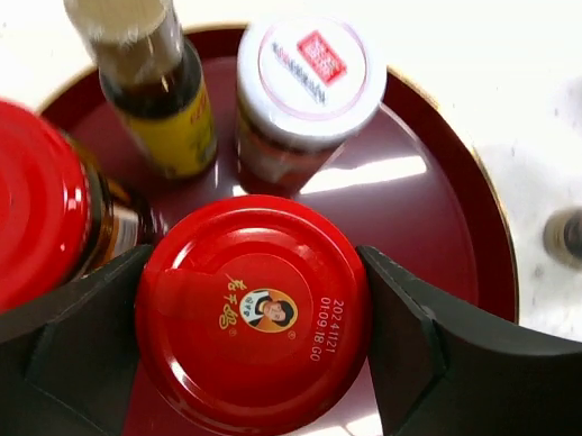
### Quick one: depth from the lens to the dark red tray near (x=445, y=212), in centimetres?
27.4 cm

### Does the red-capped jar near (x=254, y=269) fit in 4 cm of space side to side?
No

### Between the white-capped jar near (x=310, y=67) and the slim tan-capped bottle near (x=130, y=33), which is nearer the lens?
The slim tan-capped bottle

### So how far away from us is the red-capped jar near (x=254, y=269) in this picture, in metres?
0.120 m

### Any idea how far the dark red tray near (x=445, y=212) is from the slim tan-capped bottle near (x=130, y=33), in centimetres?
22.3 cm

